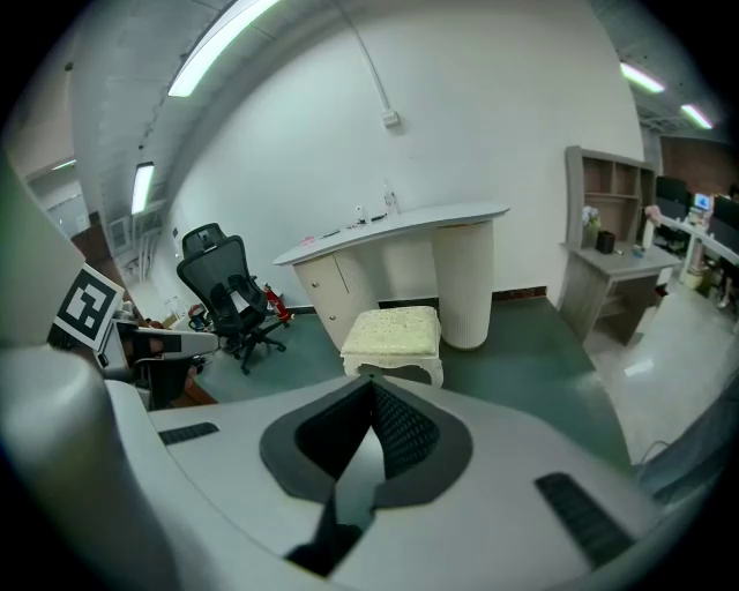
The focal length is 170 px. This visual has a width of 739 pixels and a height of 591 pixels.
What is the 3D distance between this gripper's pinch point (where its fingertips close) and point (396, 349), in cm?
46.0

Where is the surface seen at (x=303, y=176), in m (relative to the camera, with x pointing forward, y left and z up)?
(1.009, 0.467, 0.792)

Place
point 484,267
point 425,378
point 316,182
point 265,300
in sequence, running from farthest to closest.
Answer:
point 265,300 → point 316,182 → point 425,378 → point 484,267

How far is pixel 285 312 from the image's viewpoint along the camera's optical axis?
1696 millimetres

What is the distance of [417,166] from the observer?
0.833 meters

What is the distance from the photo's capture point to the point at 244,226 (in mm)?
1362

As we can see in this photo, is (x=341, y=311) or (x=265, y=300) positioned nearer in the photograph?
(x=341, y=311)

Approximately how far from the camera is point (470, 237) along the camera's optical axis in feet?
1.904

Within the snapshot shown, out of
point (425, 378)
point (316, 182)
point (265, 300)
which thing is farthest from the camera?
point (265, 300)

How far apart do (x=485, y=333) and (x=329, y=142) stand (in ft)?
4.732

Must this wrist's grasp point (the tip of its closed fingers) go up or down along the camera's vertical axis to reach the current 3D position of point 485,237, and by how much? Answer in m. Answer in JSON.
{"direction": "up", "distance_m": 0.265}

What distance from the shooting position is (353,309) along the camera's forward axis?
90.9 centimetres

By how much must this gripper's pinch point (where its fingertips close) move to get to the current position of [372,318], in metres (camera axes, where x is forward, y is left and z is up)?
(0.602, -0.009, -0.052)

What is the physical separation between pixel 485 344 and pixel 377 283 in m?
0.833

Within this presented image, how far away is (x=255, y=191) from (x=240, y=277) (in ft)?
2.373

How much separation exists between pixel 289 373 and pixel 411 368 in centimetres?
83.4

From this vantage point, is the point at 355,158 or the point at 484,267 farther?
the point at 355,158

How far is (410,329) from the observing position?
586mm

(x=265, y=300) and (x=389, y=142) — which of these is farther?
(x=265, y=300)

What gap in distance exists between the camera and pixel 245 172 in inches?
42.75

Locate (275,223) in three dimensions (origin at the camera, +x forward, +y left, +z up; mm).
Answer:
(1254, 782, 562)

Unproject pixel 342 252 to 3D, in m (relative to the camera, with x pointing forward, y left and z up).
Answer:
(0.798, 0.138, 0.189)

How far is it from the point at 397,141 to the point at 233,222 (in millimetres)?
1609

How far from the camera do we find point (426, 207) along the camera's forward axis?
933 millimetres

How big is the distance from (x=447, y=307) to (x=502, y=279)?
0.562 m

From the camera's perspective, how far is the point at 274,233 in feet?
4.292

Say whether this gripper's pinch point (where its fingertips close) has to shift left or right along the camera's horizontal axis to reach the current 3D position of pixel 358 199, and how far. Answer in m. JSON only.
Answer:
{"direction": "left", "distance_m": 0.076}
